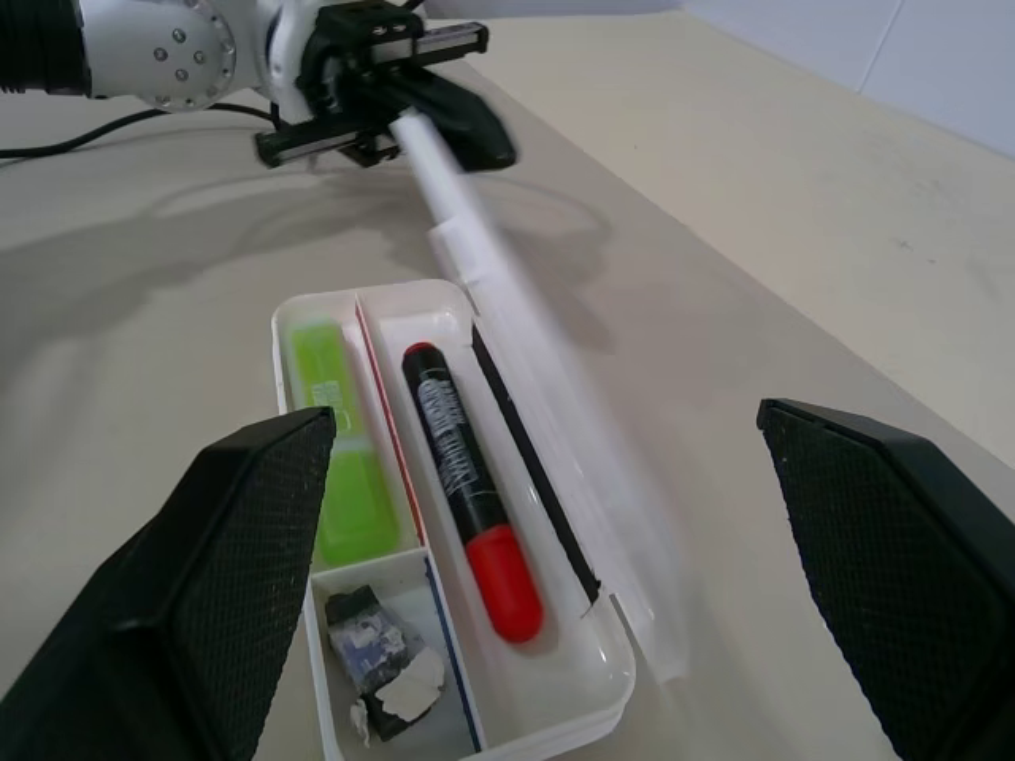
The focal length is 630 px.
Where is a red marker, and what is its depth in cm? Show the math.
Pixel: (468, 508)
Endpoints: (447, 502), (493, 485)
Apparent span = sqrt((493 - 447)^2 + (502 - 485)^2) = 49 px
Real span: about 1.8 cm
Depth = focal length * real span / apparent span = 630 * 1.8 / 49 = 23.1 cm
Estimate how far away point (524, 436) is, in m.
0.250
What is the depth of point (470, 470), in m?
0.232
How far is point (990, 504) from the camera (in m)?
0.065
